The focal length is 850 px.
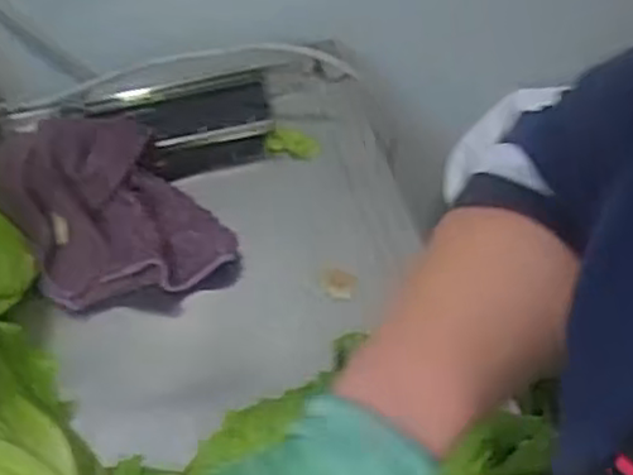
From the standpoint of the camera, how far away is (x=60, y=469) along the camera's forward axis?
18.55 inches

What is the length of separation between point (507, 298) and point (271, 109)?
0.49m

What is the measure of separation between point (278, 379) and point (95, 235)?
2.176 ft

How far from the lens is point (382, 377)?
333mm

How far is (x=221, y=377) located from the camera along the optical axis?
4.043 feet

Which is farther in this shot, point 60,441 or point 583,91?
point 60,441

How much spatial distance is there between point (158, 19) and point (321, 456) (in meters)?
0.52

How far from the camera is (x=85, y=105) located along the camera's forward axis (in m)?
0.79

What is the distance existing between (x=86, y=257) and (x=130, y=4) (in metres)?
0.23

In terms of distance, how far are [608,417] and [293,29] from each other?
712 millimetres

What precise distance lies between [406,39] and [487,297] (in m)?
0.68

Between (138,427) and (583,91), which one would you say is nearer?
(583,91)

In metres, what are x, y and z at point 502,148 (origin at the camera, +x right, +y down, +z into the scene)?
(0.084, -0.040, 0.380)

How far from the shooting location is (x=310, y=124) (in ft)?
2.62

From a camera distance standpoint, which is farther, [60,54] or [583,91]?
[60,54]

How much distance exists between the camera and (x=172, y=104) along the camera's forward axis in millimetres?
776

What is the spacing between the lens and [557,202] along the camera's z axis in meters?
0.35

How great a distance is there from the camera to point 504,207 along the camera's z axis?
36.7cm

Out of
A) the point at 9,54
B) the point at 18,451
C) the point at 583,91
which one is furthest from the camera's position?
the point at 9,54

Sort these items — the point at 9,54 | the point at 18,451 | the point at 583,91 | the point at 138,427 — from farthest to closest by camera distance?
the point at 138,427, the point at 9,54, the point at 18,451, the point at 583,91

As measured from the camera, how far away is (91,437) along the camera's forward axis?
1.27 meters

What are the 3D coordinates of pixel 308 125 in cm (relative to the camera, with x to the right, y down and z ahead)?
(-0.7, -10.5, 80.0)

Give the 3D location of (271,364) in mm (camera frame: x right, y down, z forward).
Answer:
(-66, 183, 1226)
